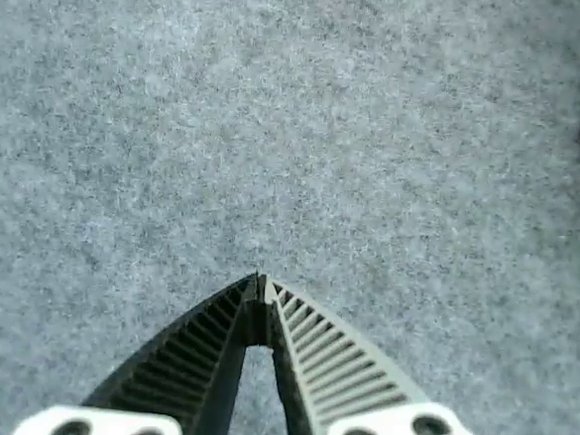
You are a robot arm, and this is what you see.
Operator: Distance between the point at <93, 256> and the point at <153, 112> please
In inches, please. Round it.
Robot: My estimate is 2 inches.
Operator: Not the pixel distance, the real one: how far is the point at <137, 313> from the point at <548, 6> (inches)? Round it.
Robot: Somewhere around 8 inches.
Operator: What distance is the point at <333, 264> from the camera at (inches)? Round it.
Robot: About 6 inches.
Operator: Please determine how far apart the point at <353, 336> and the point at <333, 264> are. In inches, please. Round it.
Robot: Best guess: 2 inches.
